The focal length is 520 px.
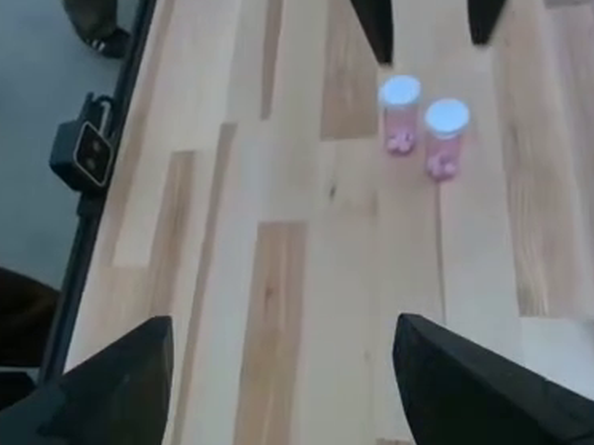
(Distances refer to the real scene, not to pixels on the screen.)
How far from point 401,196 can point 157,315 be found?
0.20 metres

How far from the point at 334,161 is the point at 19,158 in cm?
158.5

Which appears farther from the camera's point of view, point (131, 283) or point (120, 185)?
point (120, 185)

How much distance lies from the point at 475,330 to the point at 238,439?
0.17 metres

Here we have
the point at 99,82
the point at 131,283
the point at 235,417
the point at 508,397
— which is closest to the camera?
the point at 508,397

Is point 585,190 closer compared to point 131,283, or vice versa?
point 585,190

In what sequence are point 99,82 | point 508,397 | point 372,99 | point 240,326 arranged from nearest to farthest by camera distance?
point 508,397 < point 240,326 < point 372,99 < point 99,82

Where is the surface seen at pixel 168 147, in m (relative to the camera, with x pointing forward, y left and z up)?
(0.458, 0.116, 0.067)

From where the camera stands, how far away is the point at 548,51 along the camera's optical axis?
431 millimetres

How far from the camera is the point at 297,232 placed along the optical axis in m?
0.39

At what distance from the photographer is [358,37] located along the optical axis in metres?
0.48

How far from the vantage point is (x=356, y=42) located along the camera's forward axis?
47.3cm

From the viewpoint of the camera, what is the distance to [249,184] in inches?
16.65

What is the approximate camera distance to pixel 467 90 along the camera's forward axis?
1.402ft

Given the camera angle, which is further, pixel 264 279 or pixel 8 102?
pixel 8 102

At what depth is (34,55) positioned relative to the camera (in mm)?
1912

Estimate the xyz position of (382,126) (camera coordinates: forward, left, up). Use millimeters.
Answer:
(426, -66, 75)

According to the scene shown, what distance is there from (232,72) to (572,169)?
28.9 cm

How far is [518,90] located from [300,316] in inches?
9.45

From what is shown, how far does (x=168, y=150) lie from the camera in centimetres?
45.6

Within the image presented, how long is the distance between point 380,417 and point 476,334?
0.08 m

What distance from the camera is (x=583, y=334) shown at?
32.7 centimetres

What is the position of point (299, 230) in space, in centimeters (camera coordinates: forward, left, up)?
(39.5, 0.0, -0.6)
